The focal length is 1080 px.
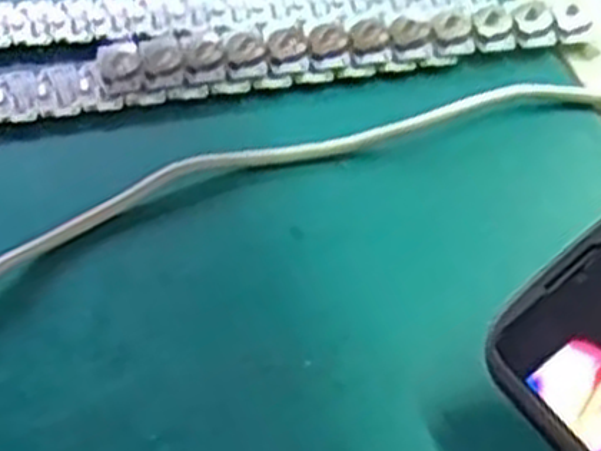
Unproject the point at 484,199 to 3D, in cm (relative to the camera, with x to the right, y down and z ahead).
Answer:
(7.2, -1.0, 43.3)

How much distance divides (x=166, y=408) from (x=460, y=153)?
0.533 ft

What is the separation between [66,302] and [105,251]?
2.9cm

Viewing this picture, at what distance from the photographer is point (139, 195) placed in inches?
17.11

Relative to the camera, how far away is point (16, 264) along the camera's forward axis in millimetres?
411

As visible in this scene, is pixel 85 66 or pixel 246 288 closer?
pixel 246 288

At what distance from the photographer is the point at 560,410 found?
0.35 meters

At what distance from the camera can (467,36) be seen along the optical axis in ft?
1.61

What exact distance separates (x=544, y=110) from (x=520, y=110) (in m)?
0.01

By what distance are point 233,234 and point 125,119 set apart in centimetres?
7.9

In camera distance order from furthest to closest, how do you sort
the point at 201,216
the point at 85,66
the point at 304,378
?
the point at 85,66 > the point at 201,216 > the point at 304,378

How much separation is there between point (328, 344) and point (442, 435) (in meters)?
0.05

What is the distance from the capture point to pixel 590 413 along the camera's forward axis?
34.3 centimetres

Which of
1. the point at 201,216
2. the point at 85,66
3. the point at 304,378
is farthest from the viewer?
the point at 85,66

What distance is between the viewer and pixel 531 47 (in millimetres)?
490

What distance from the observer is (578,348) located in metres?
0.35

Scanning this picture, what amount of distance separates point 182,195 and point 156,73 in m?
0.07

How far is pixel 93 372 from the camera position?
38.2 centimetres

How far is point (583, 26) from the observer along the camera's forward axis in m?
0.50

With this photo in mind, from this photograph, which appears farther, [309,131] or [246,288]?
[309,131]

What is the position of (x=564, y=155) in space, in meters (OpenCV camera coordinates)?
(0.106, -0.028, 0.450)

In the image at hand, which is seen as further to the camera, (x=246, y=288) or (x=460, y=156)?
(x=460, y=156)

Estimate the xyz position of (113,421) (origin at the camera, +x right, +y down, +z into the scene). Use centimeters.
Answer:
(-6.5, 6.8, 36.9)
